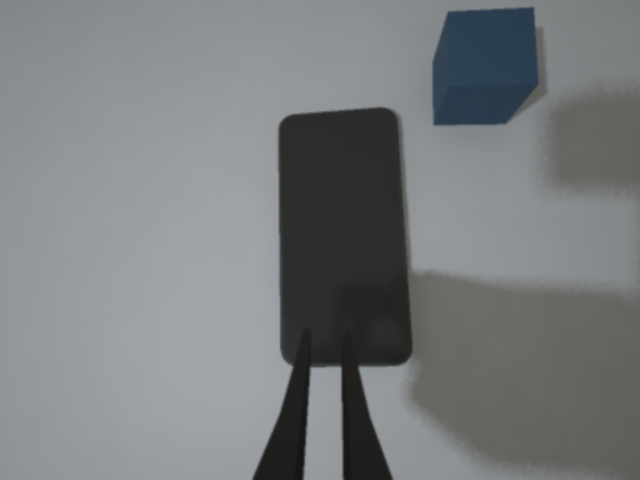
distance from the phone seen at <343, 238> to the block seen at <484, 66> is roughly 0.110 meters
A straight line from the surface at <495, 399> to the surface at <324, 449> would be 0.094 meters long.
The range from the camera to the block seen at <484, 66> is 0.179 meters.
